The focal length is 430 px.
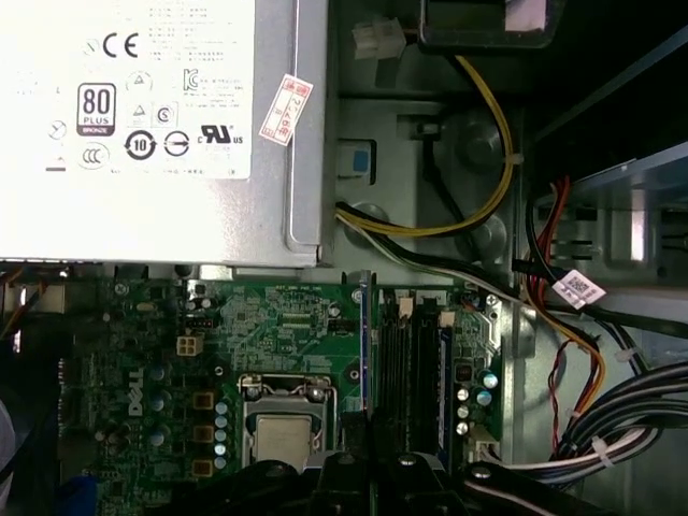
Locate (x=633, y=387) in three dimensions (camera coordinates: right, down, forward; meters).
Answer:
(0.120, 0.051, 0.173)

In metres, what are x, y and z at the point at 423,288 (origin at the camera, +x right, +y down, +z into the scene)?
(0.044, 0.014, 0.234)

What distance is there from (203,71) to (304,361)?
0.558ft

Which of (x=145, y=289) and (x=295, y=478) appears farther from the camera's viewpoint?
(x=145, y=289)

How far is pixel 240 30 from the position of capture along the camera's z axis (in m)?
0.095

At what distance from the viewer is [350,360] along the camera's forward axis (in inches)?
9.20

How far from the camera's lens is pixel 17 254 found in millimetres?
95

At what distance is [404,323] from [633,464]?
163mm

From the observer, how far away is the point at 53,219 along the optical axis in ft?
0.312

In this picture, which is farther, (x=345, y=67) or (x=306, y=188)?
(x=345, y=67)

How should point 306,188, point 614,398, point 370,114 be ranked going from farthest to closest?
point 370,114
point 614,398
point 306,188

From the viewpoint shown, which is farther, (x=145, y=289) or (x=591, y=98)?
(x=145, y=289)

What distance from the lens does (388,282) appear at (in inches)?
9.51

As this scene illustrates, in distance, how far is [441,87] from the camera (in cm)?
22.7

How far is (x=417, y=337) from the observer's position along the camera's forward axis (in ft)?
0.742

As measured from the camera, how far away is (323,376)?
232 millimetres

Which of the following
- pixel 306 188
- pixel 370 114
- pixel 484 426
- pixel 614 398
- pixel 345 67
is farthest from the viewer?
pixel 370 114

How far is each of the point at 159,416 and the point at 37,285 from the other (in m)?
0.092

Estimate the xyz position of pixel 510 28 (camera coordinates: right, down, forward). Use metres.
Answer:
(0.040, -0.055, 0.099)

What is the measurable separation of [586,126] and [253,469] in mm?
191

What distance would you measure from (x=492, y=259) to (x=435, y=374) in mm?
72

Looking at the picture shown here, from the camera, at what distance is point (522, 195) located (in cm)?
24.0

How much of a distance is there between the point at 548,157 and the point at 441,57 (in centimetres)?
8.2
